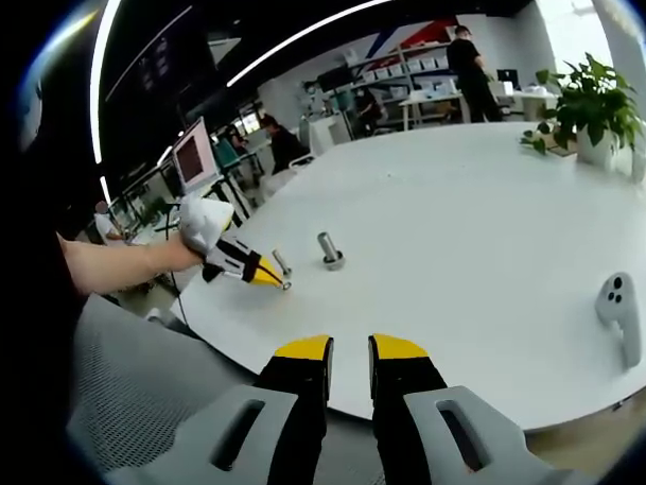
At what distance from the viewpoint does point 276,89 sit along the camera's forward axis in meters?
4.680

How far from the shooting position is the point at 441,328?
0.224m

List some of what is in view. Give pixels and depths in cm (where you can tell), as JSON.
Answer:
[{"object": "white controller", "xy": [617, 307]}, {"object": "larger stud", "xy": [330, 247], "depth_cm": 37.7}, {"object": "small stud", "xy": [282, 262], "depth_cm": 42.5}]

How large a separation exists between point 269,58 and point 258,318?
636.6 cm

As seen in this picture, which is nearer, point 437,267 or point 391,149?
point 437,267

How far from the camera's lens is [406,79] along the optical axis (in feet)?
13.872

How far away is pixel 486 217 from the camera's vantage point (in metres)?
0.328

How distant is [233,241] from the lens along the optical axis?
0.355m

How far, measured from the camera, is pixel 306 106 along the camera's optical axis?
15.852 feet

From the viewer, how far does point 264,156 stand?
12.340ft

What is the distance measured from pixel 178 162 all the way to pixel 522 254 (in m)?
1.195

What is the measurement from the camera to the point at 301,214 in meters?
0.630

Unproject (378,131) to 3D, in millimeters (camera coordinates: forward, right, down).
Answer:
(4385, 1184, -2457)

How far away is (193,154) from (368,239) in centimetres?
77.5

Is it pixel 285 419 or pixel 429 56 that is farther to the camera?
pixel 429 56

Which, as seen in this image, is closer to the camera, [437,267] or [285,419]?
[285,419]

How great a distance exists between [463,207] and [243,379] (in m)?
0.498

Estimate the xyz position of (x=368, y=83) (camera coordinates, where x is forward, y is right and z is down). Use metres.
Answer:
(4.685, 1.117, -4.168)
